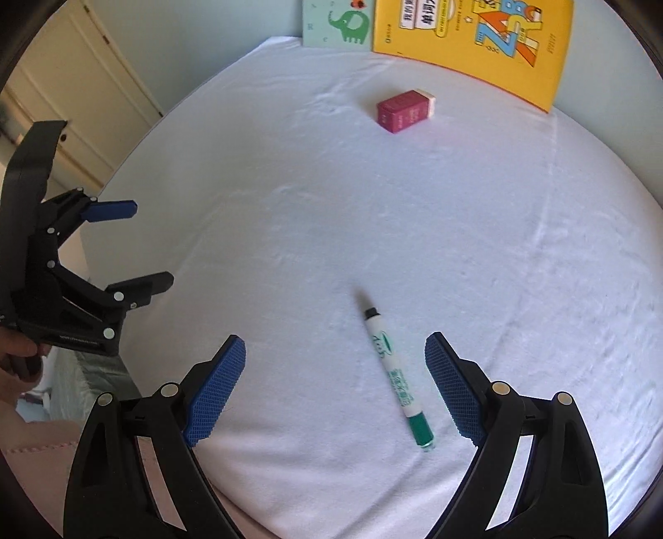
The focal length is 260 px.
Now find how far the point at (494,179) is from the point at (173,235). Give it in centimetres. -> Best guess: 35.5 centimetres.
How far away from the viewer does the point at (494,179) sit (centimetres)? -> I'd say 22.3 centimetres.
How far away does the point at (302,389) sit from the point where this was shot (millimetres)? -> Its depth is about 181 millimetres.
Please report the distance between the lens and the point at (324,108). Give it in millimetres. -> I'd estimate 276 millimetres.
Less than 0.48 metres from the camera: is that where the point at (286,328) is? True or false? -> True
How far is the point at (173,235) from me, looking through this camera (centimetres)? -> Maybe 23.9 centimetres.
